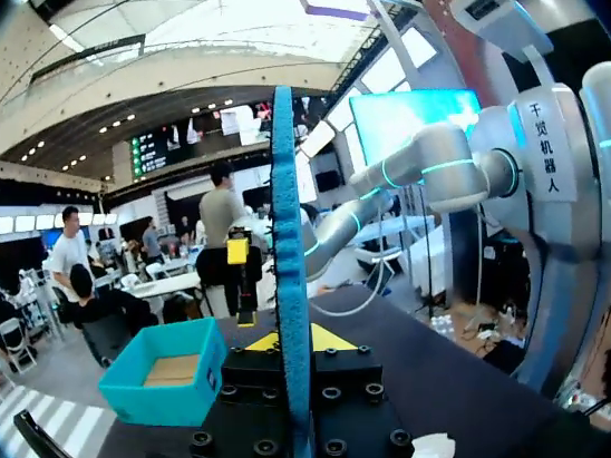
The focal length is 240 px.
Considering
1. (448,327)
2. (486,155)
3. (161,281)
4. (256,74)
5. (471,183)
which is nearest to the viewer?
(471,183)

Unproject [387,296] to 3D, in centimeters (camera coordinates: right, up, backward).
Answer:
(90.1, -74.1, -240.3)

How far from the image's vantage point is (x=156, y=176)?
19.511 ft

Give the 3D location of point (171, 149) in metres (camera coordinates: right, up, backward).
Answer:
(-3.881, 2.326, -5.777)

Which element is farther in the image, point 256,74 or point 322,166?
point 322,166

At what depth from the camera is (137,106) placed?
4.082 meters

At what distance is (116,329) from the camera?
3.685ft

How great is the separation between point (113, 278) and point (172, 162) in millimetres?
3783

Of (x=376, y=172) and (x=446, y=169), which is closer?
(x=446, y=169)

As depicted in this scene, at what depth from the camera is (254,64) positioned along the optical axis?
441.2 cm

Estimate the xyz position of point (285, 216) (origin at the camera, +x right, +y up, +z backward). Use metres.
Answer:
(-0.005, 0.003, -0.061)

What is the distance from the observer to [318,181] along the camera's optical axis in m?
6.304

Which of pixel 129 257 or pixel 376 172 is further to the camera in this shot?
pixel 129 257

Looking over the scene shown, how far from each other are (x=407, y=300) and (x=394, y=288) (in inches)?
14.85

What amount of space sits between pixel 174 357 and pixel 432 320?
169.1cm

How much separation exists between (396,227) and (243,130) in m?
5.292

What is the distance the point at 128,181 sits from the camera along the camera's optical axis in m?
5.673

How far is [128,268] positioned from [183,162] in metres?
3.335

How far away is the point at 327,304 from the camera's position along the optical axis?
0.978m

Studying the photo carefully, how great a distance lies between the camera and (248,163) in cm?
638.6

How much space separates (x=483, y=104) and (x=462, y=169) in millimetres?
2173

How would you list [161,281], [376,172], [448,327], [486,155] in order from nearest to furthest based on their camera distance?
[486,155] → [376,172] → [448,327] → [161,281]

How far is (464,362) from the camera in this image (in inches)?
16.42
